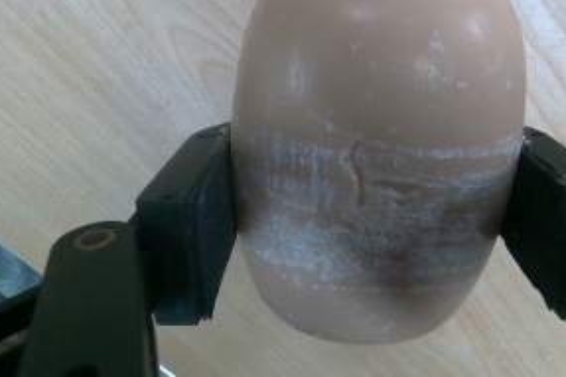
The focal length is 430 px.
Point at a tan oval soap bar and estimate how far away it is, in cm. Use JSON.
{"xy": [377, 125], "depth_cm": 7.2}
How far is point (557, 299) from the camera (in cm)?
7.8
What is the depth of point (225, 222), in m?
0.087
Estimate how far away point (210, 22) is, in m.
0.140
